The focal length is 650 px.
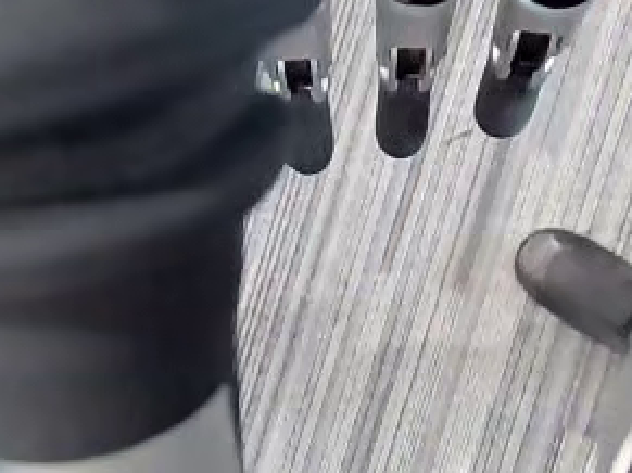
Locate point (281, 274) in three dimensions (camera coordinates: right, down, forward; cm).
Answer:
(-3.3, 3.6, 63.3)

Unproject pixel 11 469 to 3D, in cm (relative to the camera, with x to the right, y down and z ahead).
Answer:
(-2.7, 2.1, 6.1)

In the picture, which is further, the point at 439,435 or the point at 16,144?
the point at 439,435

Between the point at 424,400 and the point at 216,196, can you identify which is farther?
the point at 424,400

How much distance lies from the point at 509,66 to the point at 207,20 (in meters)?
0.12

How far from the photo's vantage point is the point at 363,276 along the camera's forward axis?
604 mm

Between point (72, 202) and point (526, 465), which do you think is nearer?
point (72, 202)

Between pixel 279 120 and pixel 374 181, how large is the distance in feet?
1.81

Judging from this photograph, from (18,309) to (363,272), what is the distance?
557 mm

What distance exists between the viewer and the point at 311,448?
0.61m

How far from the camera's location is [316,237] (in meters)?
0.62

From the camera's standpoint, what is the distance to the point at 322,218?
0.62 metres

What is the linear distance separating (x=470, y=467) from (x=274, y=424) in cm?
18.3

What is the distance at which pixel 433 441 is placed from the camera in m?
0.57

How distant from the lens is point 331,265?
61.6 centimetres

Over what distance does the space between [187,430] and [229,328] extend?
0.034 ft

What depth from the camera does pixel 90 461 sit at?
59 millimetres

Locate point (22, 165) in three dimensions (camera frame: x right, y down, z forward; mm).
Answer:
(-21, -5, 48)

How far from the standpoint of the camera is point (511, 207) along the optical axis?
565 millimetres

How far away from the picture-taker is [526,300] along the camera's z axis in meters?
0.55
